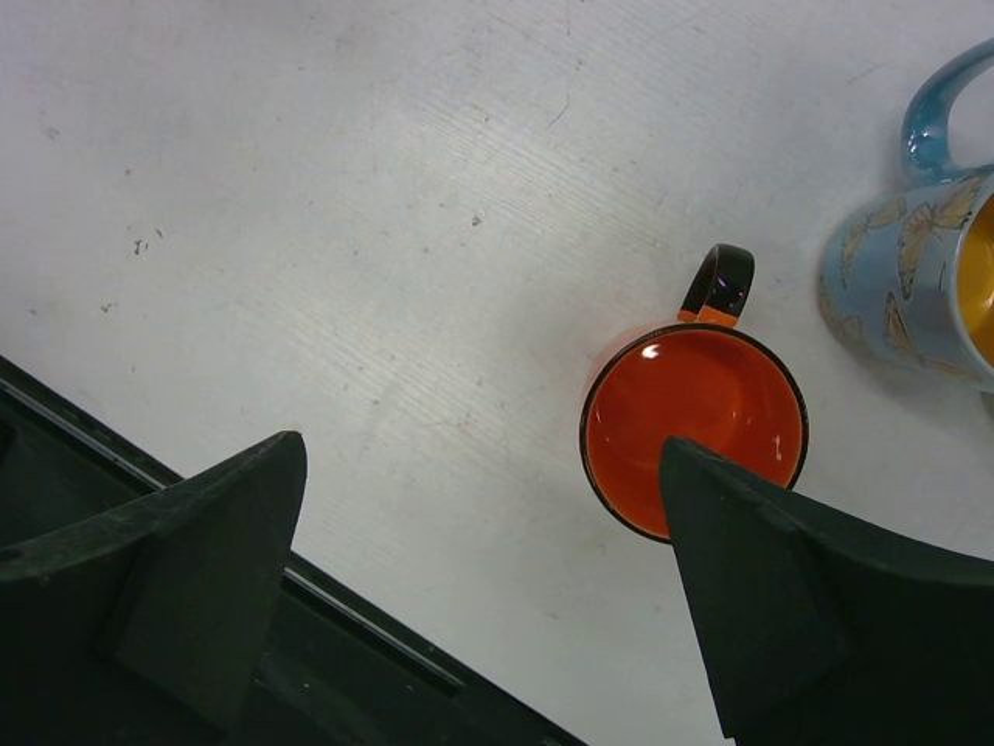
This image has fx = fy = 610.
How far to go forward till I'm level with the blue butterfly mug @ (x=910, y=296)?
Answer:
0.077 m more.
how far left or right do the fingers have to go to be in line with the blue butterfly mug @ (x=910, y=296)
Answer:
Probably 0.151 m to the right.
